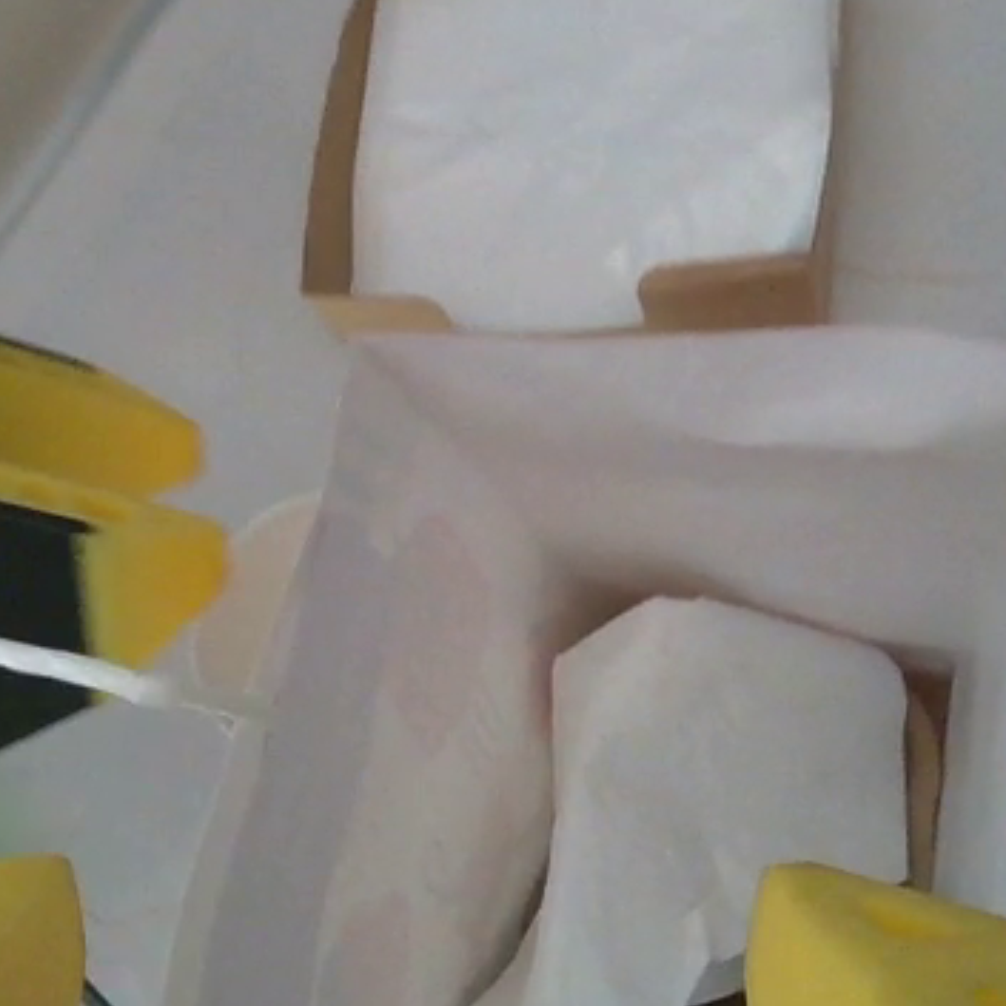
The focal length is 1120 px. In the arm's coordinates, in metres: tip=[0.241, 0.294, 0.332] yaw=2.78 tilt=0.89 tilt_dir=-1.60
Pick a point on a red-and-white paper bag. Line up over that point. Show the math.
Red-and-white paper bag: at (406, 654)
Spot straight below the gripper: (714, 923)
Gap right in the image ≈ -0.050 m
Gap up in the image ≈ 0.053 m
Image right, in the arm's axes = (cos(yaw), sin(yaw)) = (cos(2.78), sin(2.78)) = (-0.935, 0.354)
Image up, in the arm's axes = (-sin(yaw), cos(yaw)) = (-0.354, -0.935)
Move = gap right × image right + gap up × image up = -0.050 × (-0.935, 0.354) + 0.053 × (-0.354, -0.935) = (0.028, -0.067) m
Goal = tip + move = (0.241, 0.294) + (0.028, -0.067) = (0.269, 0.227) m
Distance to move = √(0.028² + (-0.067)²) = 0.073 m
Lined up already (within 0.02 m)? 0.073 ≥ 0.02, so no
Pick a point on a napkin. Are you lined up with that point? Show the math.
Napkin: at (719, 799)
Spot straight below the gripper: (714, 923)
Gap right in the image ≈ 0.002 m
Gap up in the image ≈ 0.029 m
Image right, in the arm's axes = (cos(yaw), sin(yaw)) = (cos(2.78), sin(2.78)) = (-0.935, 0.354)
Image up, in the arm's axes = (-sin(yaw), cos(yaw)) = (-0.354, -0.935)
Move = gap right × image right + gap up × image up = 0.002 × (-0.935, 0.354) + 0.029 × (-0.354, -0.935) = (-0.012, -0.026) m
Goal = tip + move = (0.241, 0.294) + (-0.012, -0.026) = (0.229, 0.268) m
Distance to move = √((-0.012)² + (-0.026)²) = 0.029 m
Lined up (within 0.02 m)? 0.029 ≥ 0.02, so no
